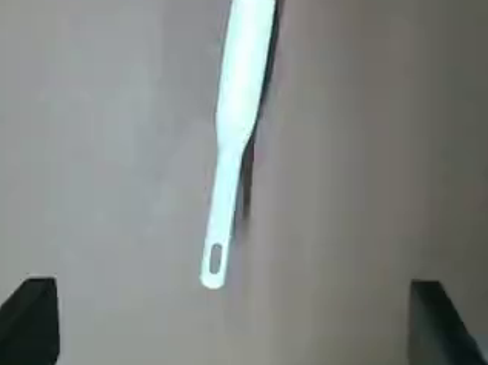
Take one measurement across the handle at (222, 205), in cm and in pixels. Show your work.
Real span ≈ 12.9 cm
Edge pixels: (210, 288), (232, 148)
Apparent span = √((232 - 210)² + (288 - 148)²) = 142 px
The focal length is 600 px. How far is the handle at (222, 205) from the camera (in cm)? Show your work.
Depth = focal length × real span / apparent span = 600 × 12.9 / 142 = 54.5 cm
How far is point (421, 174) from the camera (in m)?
0.618
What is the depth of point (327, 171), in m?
0.616
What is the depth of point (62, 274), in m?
0.632
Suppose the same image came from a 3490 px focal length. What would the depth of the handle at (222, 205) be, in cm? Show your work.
Depth = focal length × real span / apparent span = 3490 × 12.9 / 142 = 317.0 cm
